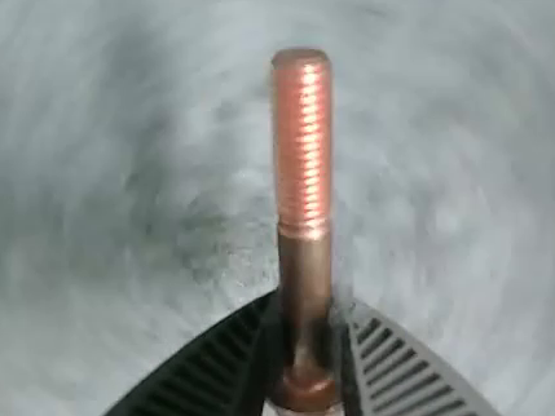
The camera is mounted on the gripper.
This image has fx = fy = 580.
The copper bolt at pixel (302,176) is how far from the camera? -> It's roughly 10.3 centimetres from the lens.
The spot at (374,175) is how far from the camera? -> It's roughly 15.7 centimetres from the lens.
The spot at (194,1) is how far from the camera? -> It's roughly 14.6 centimetres from the lens.
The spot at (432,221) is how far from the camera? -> It's roughly 16.0 centimetres from the lens.
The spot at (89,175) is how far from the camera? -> It's roughly 16.5 centimetres from the lens.
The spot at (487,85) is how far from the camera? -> It's roughly 14.6 centimetres from the lens.
